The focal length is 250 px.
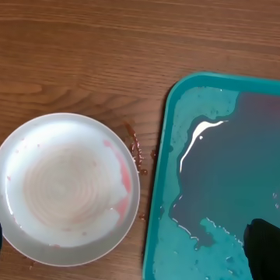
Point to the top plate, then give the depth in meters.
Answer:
(65, 187), 0.319 meters

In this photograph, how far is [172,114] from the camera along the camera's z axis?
13.03 inches

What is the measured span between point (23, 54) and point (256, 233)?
349mm

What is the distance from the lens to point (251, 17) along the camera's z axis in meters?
0.345

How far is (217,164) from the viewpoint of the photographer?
1.092 ft

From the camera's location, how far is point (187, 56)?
13.41 inches

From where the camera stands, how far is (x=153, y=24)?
34.1cm

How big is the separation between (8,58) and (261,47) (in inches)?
13.41

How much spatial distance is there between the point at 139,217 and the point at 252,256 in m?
0.247

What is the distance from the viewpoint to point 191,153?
33.3 cm

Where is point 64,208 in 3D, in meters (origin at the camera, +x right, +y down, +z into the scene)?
(-0.098, 0.088, 0.318)

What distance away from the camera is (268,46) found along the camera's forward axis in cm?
34.4

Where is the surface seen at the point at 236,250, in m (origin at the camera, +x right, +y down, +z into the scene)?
(0.124, 0.142, 0.330)

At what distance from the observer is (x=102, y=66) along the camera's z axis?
337 millimetres

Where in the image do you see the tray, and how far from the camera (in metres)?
[247, 117], 0.336 metres

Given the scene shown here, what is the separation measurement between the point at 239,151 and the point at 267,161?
37 mm
